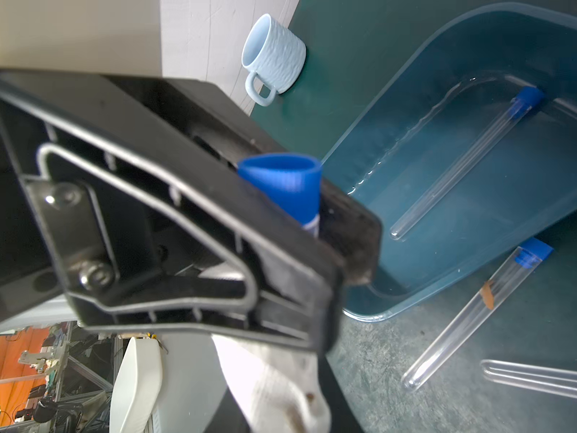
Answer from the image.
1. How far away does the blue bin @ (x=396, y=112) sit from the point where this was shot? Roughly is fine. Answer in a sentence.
The blue bin @ (x=396, y=112) lies at roughly 0.26 m from the camera.
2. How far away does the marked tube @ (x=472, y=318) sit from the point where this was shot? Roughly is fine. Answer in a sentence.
The marked tube @ (x=472, y=318) lies at roughly 0.21 m from the camera.
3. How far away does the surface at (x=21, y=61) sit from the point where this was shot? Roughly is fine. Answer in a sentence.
The surface at (x=21, y=61) lies at roughly 0.06 m from the camera.
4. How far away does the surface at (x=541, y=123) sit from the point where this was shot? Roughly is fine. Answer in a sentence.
The surface at (x=541, y=123) lies at roughly 0.20 m from the camera.
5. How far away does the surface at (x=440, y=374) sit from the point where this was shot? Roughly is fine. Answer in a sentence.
The surface at (x=440, y=374) lies at roughly 0.22 m from the camera.
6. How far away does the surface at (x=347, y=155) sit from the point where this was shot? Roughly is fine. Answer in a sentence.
The surface at (x=347, y=155) lies at roughly 0.28 m from the camera.
